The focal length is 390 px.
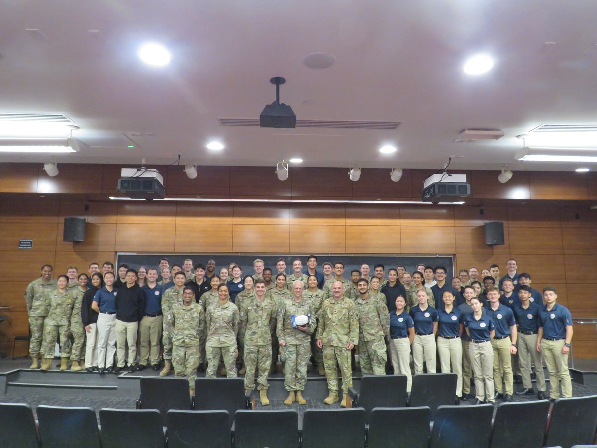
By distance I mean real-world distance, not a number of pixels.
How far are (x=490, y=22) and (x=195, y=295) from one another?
5196mm

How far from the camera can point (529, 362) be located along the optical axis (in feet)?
19.4

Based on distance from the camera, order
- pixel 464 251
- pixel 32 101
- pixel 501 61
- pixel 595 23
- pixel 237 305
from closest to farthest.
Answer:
1. pixel 595 23
2. pixel 501 61
3. pixel 32 101
4. pixel 237 305
5. pixel 464 251

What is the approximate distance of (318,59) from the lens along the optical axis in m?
3.60

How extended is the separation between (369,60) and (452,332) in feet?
12.8

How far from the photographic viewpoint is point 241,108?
188 inches

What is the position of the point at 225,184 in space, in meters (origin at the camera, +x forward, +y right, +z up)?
(7.82, -1.46, 0.79)

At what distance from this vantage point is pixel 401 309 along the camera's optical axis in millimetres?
5484

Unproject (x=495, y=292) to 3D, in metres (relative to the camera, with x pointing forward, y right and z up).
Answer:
(5.54, 2.79, -0.98)

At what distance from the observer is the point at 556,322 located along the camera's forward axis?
5.43m

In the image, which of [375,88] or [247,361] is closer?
[375,88]

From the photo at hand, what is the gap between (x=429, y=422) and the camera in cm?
306

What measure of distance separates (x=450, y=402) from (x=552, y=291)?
8.40 ft

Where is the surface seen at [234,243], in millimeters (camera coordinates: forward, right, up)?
(8234, -1361, -415)

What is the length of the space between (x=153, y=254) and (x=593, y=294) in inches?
375

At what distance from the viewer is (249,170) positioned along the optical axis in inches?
311

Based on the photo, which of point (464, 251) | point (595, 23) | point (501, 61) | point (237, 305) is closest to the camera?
point (595, 23)

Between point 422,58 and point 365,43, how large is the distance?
62 centimetres

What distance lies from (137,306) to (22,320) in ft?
12.5

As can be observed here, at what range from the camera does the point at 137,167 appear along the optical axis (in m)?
7.57

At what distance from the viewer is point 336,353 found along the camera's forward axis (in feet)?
17.2

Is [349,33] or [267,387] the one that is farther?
[267,387]

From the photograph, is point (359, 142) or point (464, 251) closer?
point (359, 142)
